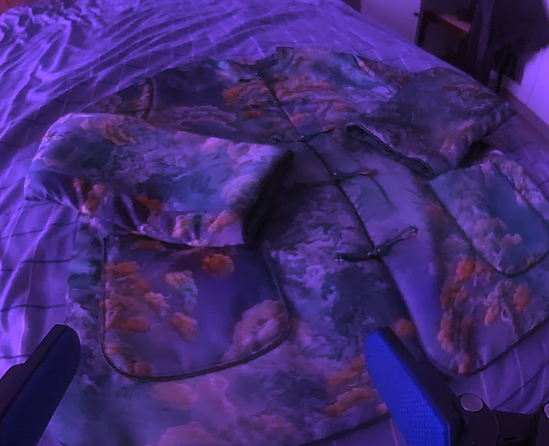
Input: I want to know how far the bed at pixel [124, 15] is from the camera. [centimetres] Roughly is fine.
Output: 105cm
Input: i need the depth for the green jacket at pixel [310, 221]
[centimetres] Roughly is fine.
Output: 30cm
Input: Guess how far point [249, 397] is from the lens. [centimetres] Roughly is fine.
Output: 20cm
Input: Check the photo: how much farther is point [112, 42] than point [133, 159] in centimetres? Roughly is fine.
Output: 43cm
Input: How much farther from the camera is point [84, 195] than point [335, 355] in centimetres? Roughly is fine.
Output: 5cm
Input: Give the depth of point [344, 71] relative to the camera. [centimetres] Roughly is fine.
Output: 55cm
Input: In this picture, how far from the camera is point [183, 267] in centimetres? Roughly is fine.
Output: 26cm
